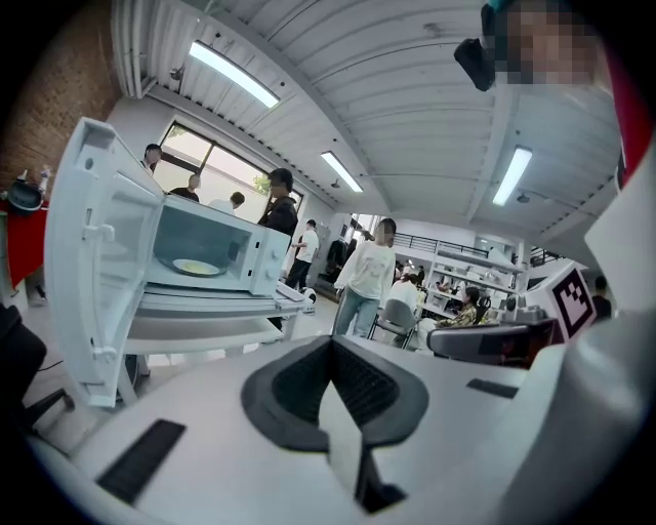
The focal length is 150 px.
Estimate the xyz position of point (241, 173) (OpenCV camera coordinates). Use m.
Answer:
(-1.744, -1.666, 2.544)

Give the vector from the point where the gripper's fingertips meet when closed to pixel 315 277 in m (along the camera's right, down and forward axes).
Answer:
(-0.429, 0.447, 4.031)

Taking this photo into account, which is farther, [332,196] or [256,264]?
[332,196]

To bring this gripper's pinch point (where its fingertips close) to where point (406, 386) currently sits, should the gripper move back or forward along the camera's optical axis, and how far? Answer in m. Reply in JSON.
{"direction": "back", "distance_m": 0.068}

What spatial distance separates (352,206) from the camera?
13.670ft

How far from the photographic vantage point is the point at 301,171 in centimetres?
324.1

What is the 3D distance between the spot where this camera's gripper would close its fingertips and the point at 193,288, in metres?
0.463

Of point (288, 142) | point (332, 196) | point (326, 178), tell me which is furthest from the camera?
point (332, 196)

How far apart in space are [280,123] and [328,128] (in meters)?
0.757

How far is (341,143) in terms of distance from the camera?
2.002 m

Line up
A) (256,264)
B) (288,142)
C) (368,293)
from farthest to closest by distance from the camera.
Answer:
(288,142), (368,293), (256,264)

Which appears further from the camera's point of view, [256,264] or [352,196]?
[352,196]

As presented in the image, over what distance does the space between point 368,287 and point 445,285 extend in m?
1.803

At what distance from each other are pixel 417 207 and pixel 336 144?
2251 mm

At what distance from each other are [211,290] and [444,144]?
2497 millimetres

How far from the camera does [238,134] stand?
6.600ft

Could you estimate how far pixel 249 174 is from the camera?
2678 mm

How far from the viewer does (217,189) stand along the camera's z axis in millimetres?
2295

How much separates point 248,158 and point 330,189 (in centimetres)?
204.6

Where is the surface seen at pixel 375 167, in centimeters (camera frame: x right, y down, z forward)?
(77.2, -157.3, 237.4)

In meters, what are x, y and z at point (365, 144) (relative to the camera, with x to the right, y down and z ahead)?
(0.502, -1.667, 1.905)

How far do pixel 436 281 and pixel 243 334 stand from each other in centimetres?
285.8

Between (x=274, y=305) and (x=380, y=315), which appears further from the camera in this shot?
(x=380, y=315)

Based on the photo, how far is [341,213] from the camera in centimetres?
449.5

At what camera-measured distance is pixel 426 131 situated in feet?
4.321

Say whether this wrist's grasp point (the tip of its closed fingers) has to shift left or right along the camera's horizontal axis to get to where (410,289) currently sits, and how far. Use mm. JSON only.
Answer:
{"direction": "right", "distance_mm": 904}

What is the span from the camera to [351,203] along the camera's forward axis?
4.196 metres
